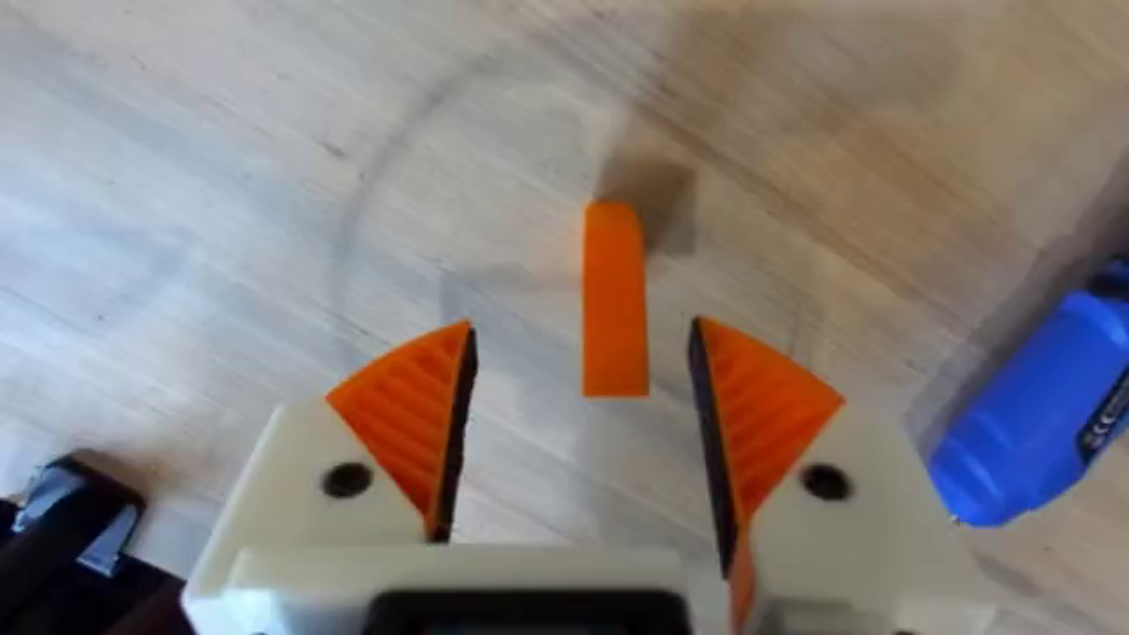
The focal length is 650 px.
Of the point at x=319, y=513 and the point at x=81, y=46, the point at x=319, y=513 is higher.
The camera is 251 mm above the table.
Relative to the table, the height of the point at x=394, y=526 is 182 mm.
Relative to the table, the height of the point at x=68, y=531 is 16 mm.
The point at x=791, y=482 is 173 mm above the table.
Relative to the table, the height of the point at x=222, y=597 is 192 mm.
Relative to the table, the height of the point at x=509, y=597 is 195 mm.
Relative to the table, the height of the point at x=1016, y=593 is 0 mm.
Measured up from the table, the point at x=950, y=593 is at 191 mm.
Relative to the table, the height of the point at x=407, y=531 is 182 mm.
